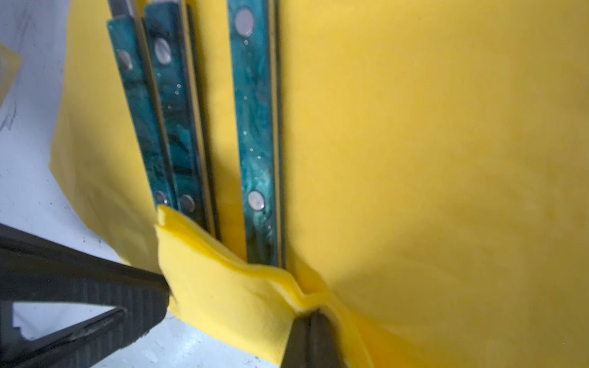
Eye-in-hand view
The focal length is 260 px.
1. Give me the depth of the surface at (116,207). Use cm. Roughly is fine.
approximately 14 cm
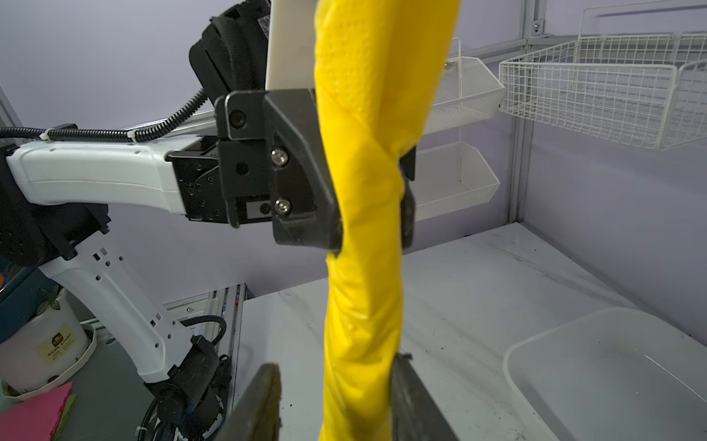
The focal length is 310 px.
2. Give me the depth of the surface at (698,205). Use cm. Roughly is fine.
approximately 50 cm
